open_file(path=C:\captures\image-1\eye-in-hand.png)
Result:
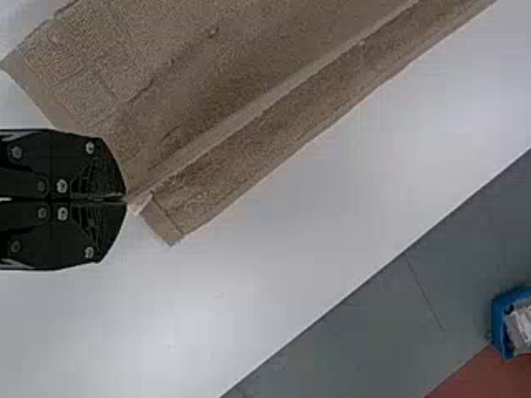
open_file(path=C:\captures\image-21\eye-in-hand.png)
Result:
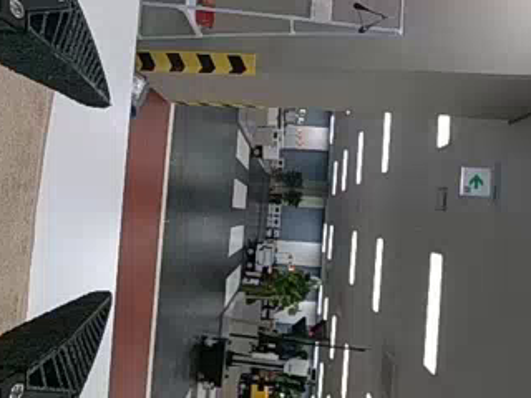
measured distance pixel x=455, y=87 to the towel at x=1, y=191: 2482 mm
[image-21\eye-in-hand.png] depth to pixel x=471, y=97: 2362 mm
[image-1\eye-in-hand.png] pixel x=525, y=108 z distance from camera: 364 mm
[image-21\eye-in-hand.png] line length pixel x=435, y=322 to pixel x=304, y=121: 8693 mm
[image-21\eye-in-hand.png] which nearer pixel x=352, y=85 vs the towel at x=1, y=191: The towel at x=1, y=191
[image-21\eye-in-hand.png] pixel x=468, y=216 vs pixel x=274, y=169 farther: Pixel x=274, y=169
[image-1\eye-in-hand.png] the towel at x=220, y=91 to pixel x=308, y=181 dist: 107 mm
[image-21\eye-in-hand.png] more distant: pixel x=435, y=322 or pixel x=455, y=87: Pixel x=435, y=322
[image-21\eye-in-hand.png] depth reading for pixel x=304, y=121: 11670 mm
